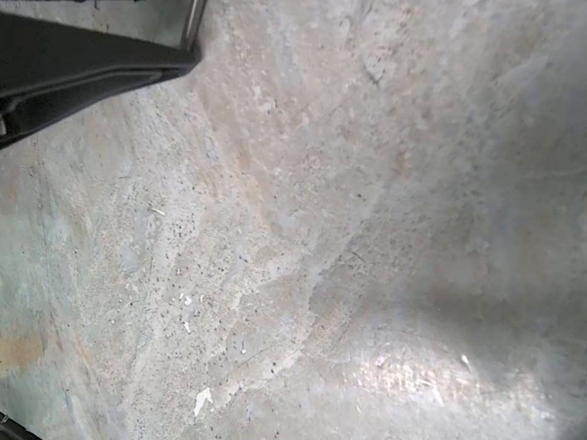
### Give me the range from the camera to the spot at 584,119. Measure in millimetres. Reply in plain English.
The spot at 584,119 is at a depth of 87 millimetres.

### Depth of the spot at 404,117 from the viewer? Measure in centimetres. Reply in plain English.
The spot at 404,117 lies at roughly 11.5 centimetres from the camera.

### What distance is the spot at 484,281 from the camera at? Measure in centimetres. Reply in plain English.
Looking through the camera, the spot at 484,281 is about 10.3 centimetres away.

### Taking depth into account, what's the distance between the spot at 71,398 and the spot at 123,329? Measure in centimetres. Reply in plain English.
Taking depth into account, the spot at 71,398 and the spot at 123,329 are 12.9 centimetres apart.

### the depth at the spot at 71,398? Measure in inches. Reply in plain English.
The distance from the camera to the spot at 71,398 is 12.8 inches.

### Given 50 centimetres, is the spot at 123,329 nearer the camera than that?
Yes

